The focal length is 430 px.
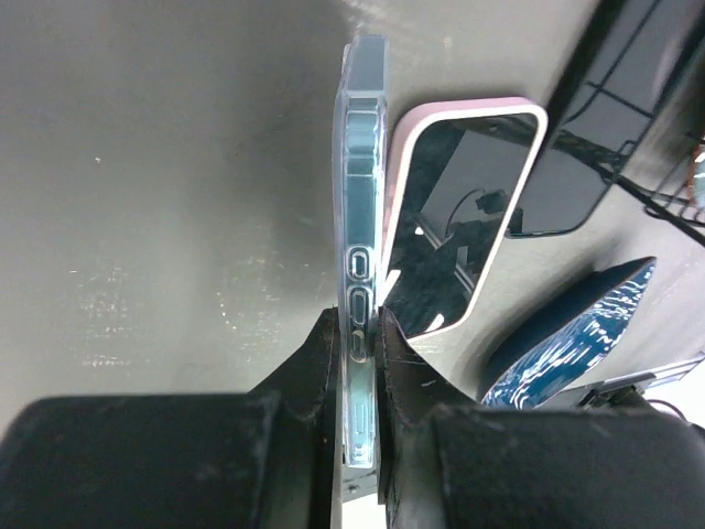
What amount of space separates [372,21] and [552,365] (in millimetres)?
329

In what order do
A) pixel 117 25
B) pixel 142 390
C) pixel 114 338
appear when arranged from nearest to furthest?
1. pixel 117 25
2. pixel 114 338
3. pixel 142 390

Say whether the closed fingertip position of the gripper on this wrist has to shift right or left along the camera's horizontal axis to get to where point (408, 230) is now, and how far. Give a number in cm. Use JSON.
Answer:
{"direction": "right", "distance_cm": 2.3}

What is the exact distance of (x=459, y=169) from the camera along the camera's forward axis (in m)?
0.193

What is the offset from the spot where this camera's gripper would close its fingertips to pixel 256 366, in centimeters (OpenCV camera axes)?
(-5.8, 3.8, 9.2)

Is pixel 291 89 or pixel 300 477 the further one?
pixel 291 89

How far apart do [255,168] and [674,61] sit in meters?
0.214

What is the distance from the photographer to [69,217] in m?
0.145

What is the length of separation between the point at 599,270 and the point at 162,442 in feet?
1.282

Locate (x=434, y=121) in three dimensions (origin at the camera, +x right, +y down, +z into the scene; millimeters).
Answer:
(30, -57, 170)

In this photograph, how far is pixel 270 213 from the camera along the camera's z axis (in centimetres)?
17.8

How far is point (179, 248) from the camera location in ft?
0.561

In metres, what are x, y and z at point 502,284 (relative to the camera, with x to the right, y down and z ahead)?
(0.101, 0.014, 0.301)

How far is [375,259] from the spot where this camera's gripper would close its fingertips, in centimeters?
5.0

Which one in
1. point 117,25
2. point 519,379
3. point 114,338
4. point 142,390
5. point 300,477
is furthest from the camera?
point 519,379

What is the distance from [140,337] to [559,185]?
225 millimetres

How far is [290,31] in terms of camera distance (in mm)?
136

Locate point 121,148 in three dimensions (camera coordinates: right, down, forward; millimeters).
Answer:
(-76, -38, 137)

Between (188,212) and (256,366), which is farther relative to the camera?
(256,366)

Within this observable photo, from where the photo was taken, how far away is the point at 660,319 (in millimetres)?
533

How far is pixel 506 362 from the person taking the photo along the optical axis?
0.339 metres

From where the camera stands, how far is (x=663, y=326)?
22.21 inches

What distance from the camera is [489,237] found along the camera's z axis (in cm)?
23.6

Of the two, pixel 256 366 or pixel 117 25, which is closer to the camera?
pixel 117 25

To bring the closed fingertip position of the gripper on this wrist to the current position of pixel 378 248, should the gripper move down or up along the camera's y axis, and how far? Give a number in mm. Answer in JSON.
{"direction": "up", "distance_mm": 23}

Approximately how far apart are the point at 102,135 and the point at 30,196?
0.103 ft

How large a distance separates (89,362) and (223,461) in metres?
0.194
